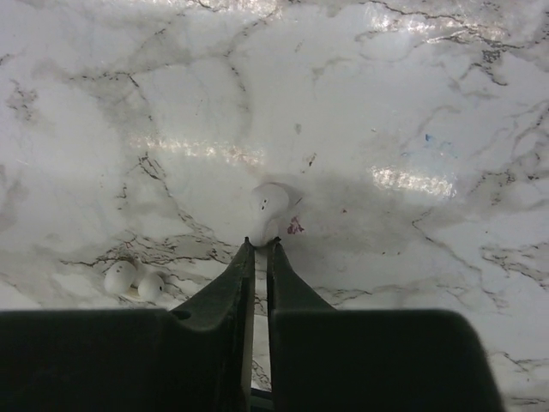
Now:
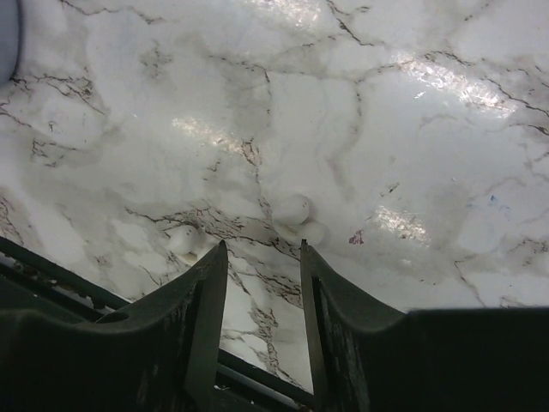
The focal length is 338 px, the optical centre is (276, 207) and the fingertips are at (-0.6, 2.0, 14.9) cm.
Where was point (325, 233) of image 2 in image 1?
[259, 230]
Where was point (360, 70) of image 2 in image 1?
[225, 40]
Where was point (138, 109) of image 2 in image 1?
[28, 156]
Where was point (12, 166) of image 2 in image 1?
out of view
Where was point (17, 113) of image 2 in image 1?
out of view
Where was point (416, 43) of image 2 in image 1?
out of view
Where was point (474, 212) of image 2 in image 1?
[412, 160]
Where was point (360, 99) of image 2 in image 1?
[238, 73]
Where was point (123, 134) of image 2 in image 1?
[25, 186]
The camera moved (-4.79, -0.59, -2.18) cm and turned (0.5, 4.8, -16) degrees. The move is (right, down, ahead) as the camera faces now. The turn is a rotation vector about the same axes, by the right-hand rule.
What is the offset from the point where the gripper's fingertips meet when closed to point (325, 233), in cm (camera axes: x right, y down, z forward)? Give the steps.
In image 1: (259, 230)
Lens distortion: small
Without the rotation = (259, 230) rotated by (-0.5, -4.8, 16) degrees = (225, 224)
Parallax in x = 225 - 325 = -100 px
Pixels from centre = 225 - 276 = -51 px
Depth = (focal length · move right - pixels from centre · move ahead) / parallax = (338 · (-4.79) - (-51) · (-2.18)) / (-100) = (-1619.02 - 111.18) / (-100) = -1730.2 / (-100) = 17.3 cm
Right of the camera = (x - centre x) · depth / focal length = (325 - 276) · 17.3 / 338 = 2.5 cm
Down from the camera = (y - centre y) · depth / focal length = (233 - 207) · 17.3 / 338 = 1.3 cm
From the fingertips = (right, down, depth) - fingertips = (2.5, 1.3, 17.3) - (-0.6, 2.0, 14.9) = (3.1, -0.7, 2.4) cm
Is that point where the fingertips would close? no
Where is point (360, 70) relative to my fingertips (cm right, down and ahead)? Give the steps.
In image 1: (225, 40)
Lens distortion: small
Without the rotation = (225, 40) rotated by (-0.5, -4.8, 16) degrees = (245, 30)
Parallax in x = 245 - 360 = -115 px
Pixels from centre = 245 - 276 = -31 px
Depth = (focal length · move right - pixels from centre · move ahead) / parallax = (338 · (-4.79) - (-31) · (-2.18)) / (-115) = (-1619.02 - 67.58) / (-115) = -1686.6 / (-115) = 14.7 cm
Right of the camera = (x - centre x) · depth / focal length = (360 - 276) · 14.7 / 338 = 3.7 cm
Down from the camera = (y - centre y) · depth / focal length = (70 - 207) · 14.7 / 338 = -6.0 cm
From the fingertips = (right, down, depth) - fingertips = (3.7, -6.0, 14.7) - (-0.6, 2.0, 14.9) = (4.3, -8.0, -0.2) cm
Is that point where the fingertips would close? no
